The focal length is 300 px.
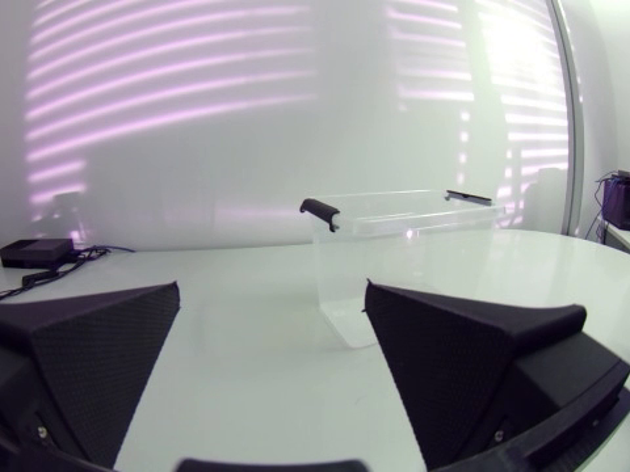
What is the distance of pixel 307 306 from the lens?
19.30 inches

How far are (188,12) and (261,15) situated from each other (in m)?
0.208

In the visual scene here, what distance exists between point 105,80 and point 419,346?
90.9 centimetres

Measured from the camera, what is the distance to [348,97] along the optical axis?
0.753 metres

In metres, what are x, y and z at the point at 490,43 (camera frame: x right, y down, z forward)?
(0.695, -0.686, 0.801)

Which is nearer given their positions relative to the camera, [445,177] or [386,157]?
[386,157]

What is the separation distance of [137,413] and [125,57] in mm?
837

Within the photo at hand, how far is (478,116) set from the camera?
0.857 metres

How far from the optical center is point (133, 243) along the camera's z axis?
72.7 centimetres

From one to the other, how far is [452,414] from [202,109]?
0.791 meters

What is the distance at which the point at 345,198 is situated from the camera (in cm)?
48.0

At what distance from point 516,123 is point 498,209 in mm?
845

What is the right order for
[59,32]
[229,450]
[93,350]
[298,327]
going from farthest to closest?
[59,32] > [298,327] > [229,450] > [93,350]

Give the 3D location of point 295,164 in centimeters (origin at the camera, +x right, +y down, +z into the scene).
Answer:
(-4.8, -18.9, 77.2)

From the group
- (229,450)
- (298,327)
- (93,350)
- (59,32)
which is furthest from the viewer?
(59,32)

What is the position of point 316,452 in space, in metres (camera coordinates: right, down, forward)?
(0.010, 0.196, 0.217)

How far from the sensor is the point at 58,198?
2.087 ft

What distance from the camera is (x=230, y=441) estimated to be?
22.3 cm

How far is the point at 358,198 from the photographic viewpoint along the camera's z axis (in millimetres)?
489

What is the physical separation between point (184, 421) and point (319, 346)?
19.9 cm

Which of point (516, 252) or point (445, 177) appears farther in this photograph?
point (445, 177)

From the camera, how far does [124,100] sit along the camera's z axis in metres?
0.618

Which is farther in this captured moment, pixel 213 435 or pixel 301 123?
pixel 301 123
